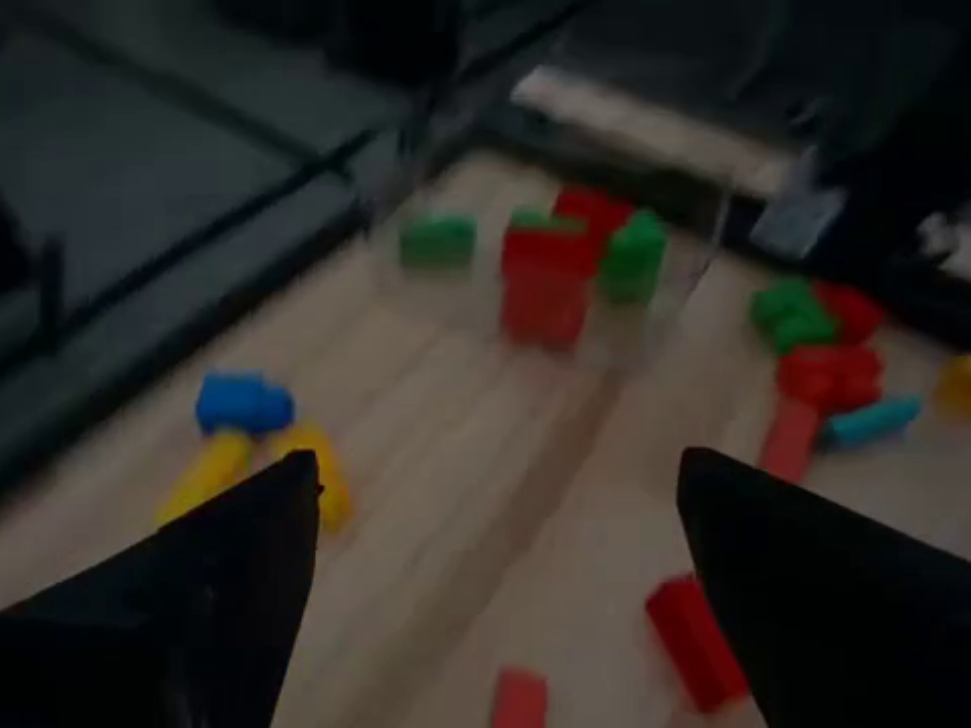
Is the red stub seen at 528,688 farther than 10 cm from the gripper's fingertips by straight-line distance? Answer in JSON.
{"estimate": true}

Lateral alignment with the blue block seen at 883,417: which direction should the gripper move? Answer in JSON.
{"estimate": "right"}

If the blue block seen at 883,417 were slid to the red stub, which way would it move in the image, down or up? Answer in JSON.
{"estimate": "down"}

